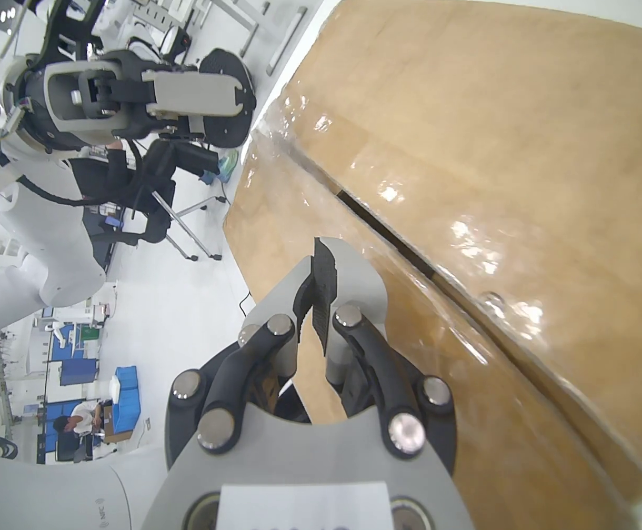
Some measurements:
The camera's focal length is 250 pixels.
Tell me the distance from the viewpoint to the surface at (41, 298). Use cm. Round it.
34 centimetres
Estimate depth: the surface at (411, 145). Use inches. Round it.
5 inches
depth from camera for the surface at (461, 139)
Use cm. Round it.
11 centimetres
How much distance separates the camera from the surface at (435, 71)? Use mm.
120 millimetres
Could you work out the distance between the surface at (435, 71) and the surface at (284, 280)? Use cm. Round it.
13 centimetres
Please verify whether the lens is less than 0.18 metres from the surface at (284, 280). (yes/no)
yes
